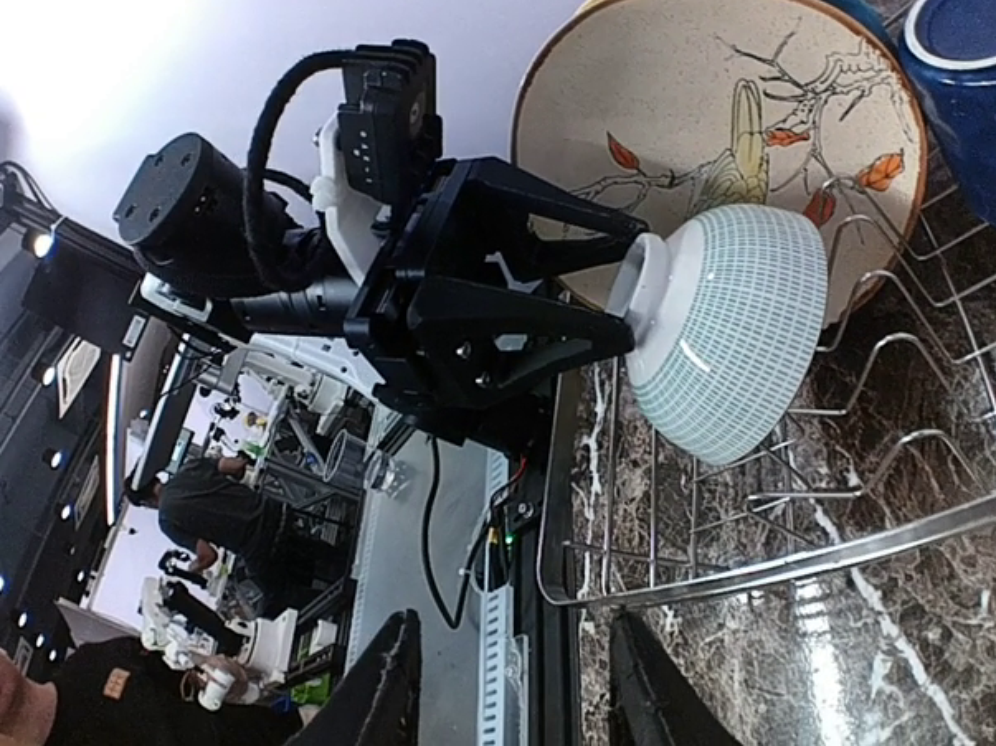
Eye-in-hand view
Relative to the gripper's fingertips, what are the x, y and z of the navy mug? Camera axes x right, y forward, z up; units centimetres.
(16.0, 4.3, 14.1)
